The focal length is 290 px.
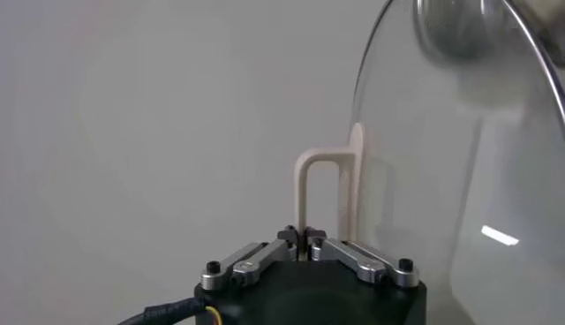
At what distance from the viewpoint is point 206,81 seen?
0.528 metres

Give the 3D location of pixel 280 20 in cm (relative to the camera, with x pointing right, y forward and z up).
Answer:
(-0.4, 49.6, 25.0)

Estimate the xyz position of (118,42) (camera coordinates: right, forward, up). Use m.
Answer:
(-0.296, 0.521, 0.224)

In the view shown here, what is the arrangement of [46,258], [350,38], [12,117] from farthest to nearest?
[46,258] → [12,117] → [350,38]

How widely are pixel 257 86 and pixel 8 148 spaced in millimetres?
515

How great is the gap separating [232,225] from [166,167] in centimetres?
17.5

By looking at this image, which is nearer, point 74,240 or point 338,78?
point 338,78

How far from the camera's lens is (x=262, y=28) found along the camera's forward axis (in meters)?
0.501

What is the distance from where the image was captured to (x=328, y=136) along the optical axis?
542 millimetres

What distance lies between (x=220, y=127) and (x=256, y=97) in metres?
0.088

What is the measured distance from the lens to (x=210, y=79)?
1.726 ft

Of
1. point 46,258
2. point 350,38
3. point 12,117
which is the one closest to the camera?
point 350,38

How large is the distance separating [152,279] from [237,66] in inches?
18.98

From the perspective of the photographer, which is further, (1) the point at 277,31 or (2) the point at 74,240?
(2) the point at 74,240

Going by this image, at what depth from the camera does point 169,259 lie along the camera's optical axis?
61.8cm

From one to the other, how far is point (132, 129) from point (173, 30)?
198mm

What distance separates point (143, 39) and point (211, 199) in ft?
1.043

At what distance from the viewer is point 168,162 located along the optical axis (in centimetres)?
56.7

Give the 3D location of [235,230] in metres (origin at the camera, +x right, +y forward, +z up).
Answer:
(-0.097, 0.597, -0.130)

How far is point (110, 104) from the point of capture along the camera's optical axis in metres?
0.547

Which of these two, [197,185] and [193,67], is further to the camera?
[197,185]

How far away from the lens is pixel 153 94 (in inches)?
21.18

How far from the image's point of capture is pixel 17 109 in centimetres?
55.9
